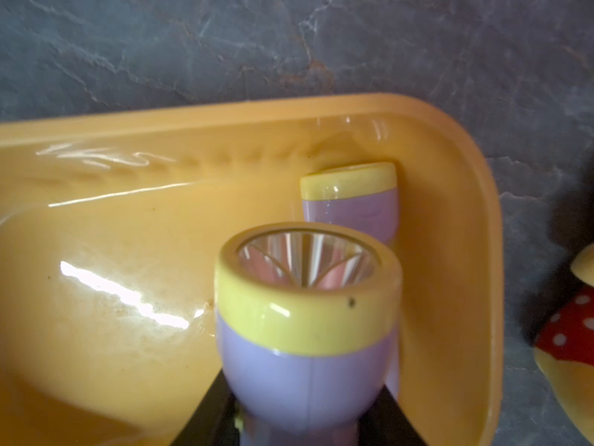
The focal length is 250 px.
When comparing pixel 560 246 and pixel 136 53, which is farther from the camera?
pixel 560 246

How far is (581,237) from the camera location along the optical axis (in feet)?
0.62

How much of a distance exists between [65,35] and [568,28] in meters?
0.30

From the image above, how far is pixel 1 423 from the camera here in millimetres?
129

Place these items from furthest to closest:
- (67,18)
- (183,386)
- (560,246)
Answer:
(560,246) → (183,386) → (67,18)

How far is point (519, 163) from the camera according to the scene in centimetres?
17.3

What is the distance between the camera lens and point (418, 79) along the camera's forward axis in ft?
0.50

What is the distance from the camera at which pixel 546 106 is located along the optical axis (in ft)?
0.56

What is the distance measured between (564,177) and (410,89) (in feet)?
0.44

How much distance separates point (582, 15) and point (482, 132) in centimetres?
10.0

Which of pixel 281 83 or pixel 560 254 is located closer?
pixel 281 83

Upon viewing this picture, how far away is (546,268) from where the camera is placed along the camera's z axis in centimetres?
18.8

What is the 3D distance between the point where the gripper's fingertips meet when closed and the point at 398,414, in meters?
0.04

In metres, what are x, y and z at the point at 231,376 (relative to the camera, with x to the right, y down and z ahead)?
(-0.016, 0.034, 0.060)

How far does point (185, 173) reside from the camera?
12.9 cm

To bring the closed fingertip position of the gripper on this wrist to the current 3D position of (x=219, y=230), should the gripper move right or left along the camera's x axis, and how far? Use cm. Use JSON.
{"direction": "left", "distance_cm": 4.2}

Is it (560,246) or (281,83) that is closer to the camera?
(281,83)

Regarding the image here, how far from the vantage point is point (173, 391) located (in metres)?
0.15

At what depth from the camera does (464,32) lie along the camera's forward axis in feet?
0.50

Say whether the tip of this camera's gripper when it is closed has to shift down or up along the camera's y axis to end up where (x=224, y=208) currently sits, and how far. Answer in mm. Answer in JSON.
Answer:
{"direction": "up", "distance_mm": 56}

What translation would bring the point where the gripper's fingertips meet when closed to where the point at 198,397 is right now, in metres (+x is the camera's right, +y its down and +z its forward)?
(-0.058, 0.047, 0.053)

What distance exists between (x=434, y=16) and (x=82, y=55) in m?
0.19

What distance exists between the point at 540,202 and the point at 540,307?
0.07 meters

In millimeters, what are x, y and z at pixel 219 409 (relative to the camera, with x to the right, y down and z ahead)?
(-20, 44, 64)

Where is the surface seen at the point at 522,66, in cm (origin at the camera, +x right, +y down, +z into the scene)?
(14.7, -9.5, 16.3)

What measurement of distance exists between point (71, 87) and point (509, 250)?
280 millimetres

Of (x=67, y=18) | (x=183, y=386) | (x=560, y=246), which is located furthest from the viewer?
(x=560, y=246)
